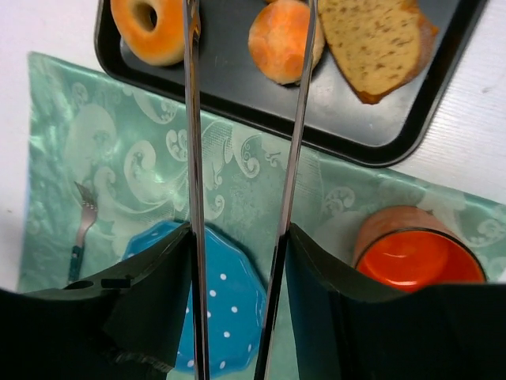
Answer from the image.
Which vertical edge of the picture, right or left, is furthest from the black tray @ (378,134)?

Left.

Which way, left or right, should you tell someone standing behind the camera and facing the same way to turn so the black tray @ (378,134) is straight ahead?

Right.

